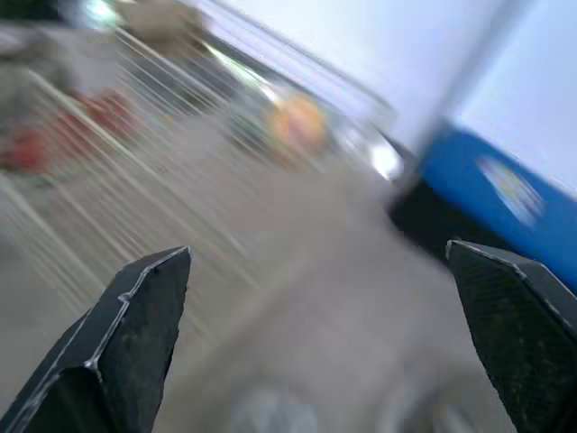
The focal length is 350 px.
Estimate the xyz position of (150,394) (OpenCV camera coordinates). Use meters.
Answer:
(-0.029, 0.037, 0.073)

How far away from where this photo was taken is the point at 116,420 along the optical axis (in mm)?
61

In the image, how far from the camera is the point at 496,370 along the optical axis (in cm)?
7.8

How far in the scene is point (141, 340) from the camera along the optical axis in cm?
7.0

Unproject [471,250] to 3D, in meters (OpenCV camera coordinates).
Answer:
(0.047, 0.008, 0.090)

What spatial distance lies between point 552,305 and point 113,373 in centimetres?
7.9

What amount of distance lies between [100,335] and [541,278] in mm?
84

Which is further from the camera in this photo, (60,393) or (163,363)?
(163,363)

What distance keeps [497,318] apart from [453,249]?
2.7 cm

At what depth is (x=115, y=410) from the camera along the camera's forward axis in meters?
0.061

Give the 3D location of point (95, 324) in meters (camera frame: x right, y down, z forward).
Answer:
(-0.035, 0.019, 0.062)

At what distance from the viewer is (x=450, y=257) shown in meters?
0.102

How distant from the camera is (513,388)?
0.235ft

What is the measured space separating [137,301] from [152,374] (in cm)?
1.8

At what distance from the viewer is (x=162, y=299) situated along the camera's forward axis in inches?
3.22

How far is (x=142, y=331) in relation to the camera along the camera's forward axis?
0.231 feet

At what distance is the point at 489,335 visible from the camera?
8.0cm

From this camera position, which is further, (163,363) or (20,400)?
(163,363)
